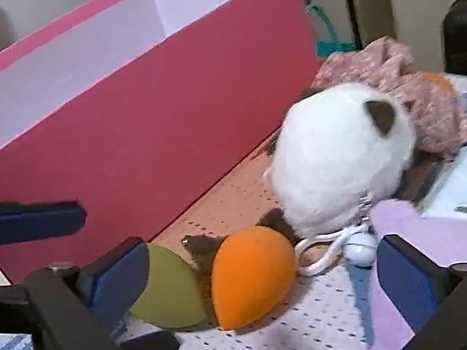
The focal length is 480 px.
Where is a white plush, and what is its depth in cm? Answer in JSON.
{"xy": [333, 159], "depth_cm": 23.5}
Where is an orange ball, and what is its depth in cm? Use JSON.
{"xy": [255, 261], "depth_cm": 22.2}
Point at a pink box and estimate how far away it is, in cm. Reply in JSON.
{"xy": [145, 93], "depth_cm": 27.6}
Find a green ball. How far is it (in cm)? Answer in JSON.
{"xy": [170, 302], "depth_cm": 22.4}
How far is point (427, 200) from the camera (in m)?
0.247
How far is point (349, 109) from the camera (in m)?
0.237
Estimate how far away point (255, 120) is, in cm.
35.3
